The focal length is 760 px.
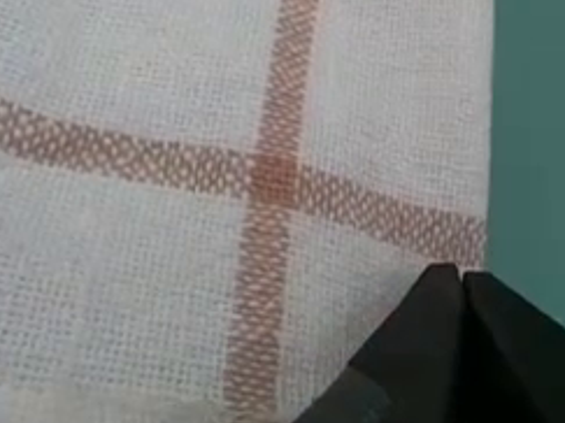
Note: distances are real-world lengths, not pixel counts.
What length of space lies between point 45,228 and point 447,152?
0.059 meters

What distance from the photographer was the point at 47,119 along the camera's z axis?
0.111m

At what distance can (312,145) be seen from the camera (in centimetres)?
11.5

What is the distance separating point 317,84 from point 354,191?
0.018 metres

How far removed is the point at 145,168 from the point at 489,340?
0.180ft

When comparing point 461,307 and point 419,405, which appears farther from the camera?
point 461,307

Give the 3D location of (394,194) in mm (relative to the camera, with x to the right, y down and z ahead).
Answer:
(17, -3, 114)

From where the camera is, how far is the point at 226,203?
11.0 cm

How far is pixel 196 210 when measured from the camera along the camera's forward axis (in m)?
0.110

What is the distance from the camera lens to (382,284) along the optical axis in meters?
0.110

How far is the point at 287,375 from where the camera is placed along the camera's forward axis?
4.11 inches

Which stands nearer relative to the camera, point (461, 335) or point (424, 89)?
point (461, 335)

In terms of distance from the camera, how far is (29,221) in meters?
0.106

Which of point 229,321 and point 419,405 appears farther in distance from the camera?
point 229,321

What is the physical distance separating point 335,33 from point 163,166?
0.036 m

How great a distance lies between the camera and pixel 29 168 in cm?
10.8

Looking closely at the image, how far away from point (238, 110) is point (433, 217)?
1.32 inches

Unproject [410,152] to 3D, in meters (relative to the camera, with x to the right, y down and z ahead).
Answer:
(0.020, -0.009, 0.116)

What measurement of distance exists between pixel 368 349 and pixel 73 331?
4.3cm

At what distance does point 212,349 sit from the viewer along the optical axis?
4.09 inches

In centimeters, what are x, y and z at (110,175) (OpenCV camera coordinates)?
(-2.4, -0.5, 11.0)
